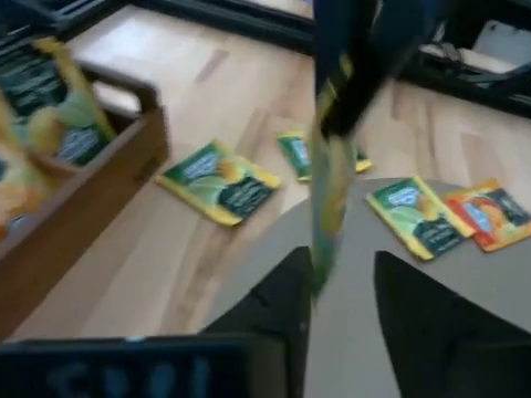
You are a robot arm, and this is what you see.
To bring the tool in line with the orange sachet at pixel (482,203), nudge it right.
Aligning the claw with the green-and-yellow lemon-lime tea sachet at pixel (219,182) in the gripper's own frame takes 8.7 centimeters left and 2.8 centimeters down.
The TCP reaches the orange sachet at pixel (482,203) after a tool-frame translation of 14.8 centimeters right, 6.2 centimeters down and 22.2 centimeters forward.
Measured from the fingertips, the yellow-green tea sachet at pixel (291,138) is 25.0 centimeters away.
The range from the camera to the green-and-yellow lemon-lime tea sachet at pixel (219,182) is 28.7 centimeters.
